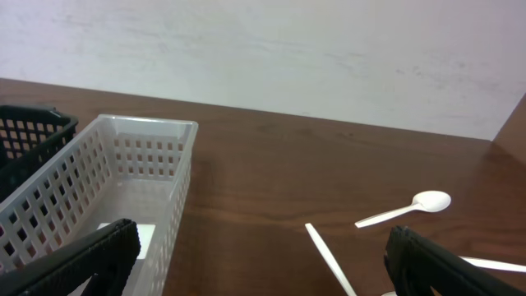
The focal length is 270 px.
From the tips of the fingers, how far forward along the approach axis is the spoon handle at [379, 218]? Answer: 8.6 inches
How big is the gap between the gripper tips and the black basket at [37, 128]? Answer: 14.7 inches
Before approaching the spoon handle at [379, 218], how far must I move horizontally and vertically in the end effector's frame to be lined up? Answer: Right 6.3 inches; down 6.6 inches
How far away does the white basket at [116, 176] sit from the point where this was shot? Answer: 14.4 inches
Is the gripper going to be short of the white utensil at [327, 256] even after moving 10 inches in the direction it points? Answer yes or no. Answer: No
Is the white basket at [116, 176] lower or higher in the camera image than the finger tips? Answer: Higher
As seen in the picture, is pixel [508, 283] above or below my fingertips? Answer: Below
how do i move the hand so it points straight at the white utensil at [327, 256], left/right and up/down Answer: Right 2.9 inches; down 6.5 inches
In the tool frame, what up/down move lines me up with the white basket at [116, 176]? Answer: Down 4.6 inches
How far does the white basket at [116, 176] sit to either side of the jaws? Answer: Left 7.9 inches
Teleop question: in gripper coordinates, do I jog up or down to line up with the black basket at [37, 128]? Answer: Down
